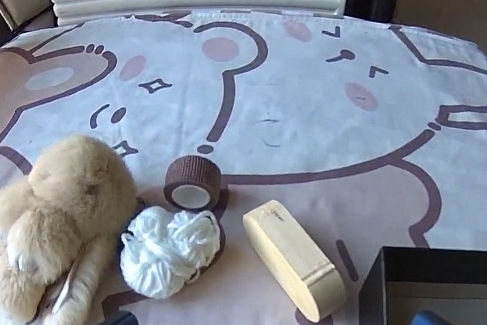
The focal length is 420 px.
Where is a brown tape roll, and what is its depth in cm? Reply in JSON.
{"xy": [195, 184], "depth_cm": 31.1}
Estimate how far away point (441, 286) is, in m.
0.28
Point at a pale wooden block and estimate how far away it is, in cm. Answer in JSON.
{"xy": [296, 266], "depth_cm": 26.8}
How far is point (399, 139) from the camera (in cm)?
39.9
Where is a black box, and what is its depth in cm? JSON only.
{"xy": [486, 271], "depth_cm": 26.7}
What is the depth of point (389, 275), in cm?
27.2
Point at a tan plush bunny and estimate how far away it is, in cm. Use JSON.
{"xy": [55, 226], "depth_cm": 25.5}
